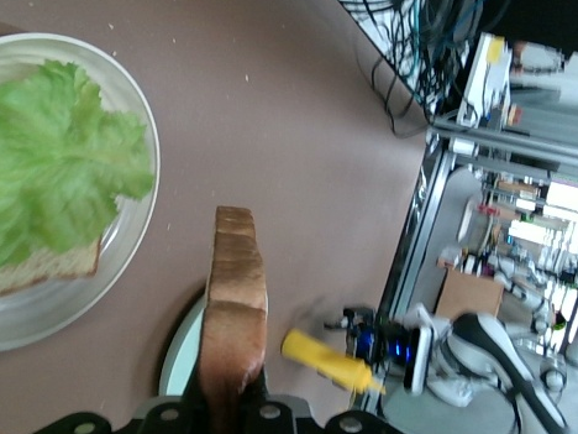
distance camera to the spot at (259, 73): 53.5 centimeters
plate position in the image: (138, 226)
